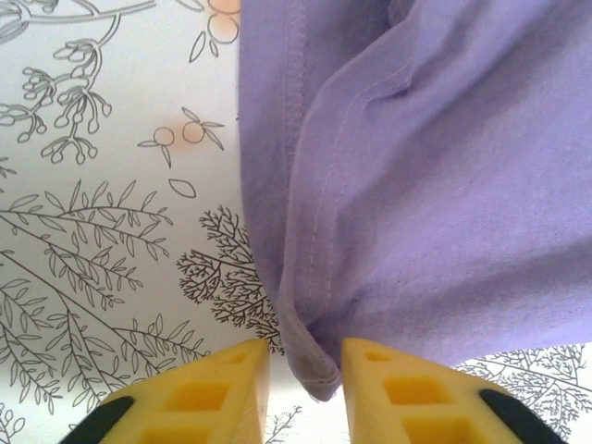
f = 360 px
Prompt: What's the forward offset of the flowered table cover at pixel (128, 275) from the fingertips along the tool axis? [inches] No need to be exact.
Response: 1 inch

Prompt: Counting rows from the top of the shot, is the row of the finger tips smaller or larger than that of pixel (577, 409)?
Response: smaller

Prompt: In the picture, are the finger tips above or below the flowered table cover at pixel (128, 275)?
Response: below

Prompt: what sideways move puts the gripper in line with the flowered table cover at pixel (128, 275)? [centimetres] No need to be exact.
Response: 6 centimetres to the left

